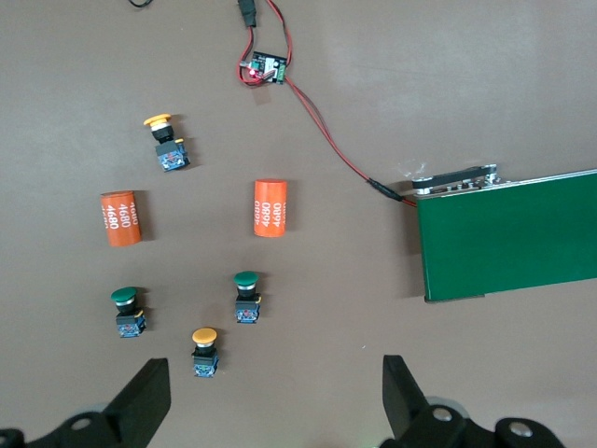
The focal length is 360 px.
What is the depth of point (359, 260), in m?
0.577
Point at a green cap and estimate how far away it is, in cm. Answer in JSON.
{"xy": [247, 277], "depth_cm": 57.1}
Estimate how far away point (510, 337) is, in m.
0.597
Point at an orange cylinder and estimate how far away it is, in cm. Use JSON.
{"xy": [118, 209], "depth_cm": 53.2}
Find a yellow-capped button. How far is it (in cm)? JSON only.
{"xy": [203, 335], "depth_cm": 59.7}
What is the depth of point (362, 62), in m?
0.509
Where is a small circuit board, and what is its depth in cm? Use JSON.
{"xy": [268, 65], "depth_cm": 50.4}
